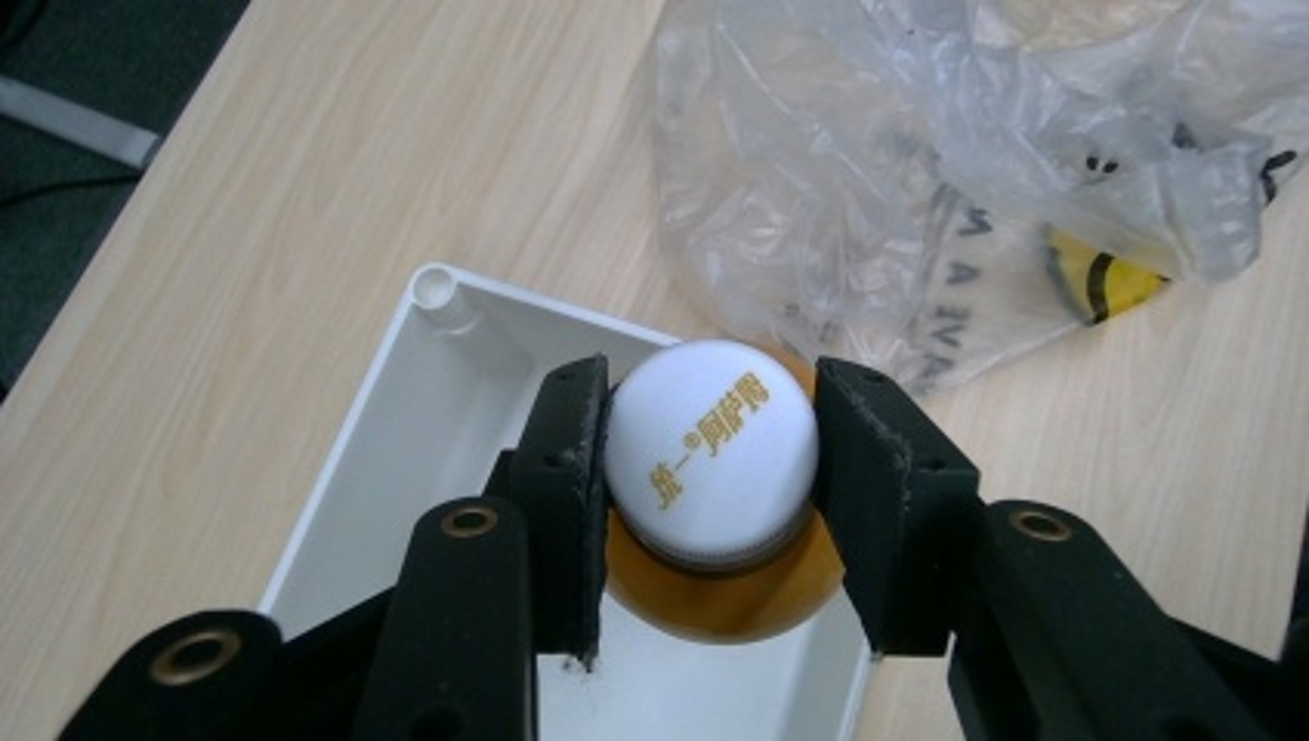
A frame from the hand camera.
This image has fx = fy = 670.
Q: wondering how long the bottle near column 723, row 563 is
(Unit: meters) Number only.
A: 0.04
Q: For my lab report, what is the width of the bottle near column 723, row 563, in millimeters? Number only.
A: 26
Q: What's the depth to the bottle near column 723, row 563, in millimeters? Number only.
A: 90
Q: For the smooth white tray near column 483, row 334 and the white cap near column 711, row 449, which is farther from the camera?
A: smooth white tray
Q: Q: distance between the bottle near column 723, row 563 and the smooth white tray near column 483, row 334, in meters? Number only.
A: 0.22
